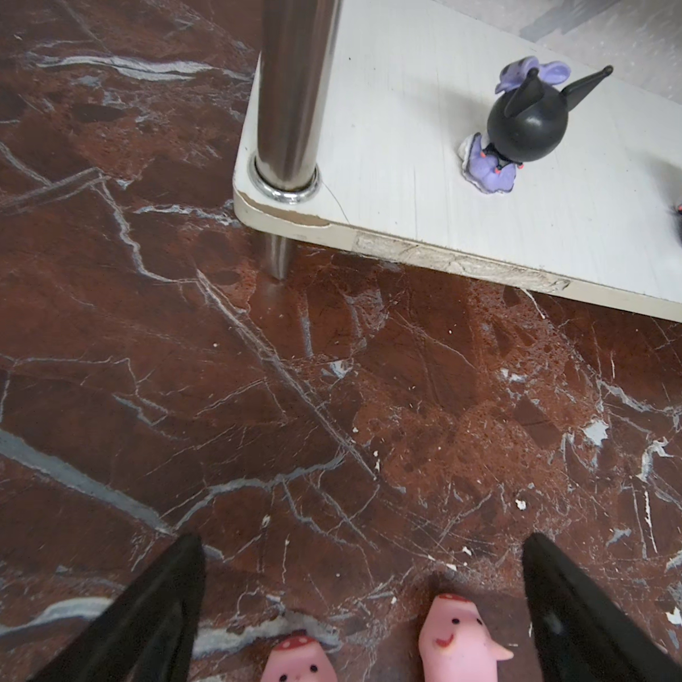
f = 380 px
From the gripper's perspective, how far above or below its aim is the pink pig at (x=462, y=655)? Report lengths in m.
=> down 0.086 m
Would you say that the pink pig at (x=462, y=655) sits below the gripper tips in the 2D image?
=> yes
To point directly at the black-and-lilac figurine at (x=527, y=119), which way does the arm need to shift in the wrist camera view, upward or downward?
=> up
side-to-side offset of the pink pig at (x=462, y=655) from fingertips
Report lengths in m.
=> right 0.038 m
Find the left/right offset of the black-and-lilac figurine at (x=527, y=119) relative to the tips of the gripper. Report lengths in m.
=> right 0.071 m
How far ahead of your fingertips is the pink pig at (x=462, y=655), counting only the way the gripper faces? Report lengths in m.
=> 0.020 m
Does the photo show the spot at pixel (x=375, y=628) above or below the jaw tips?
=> below
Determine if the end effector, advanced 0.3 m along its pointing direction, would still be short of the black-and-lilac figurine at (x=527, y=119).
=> no
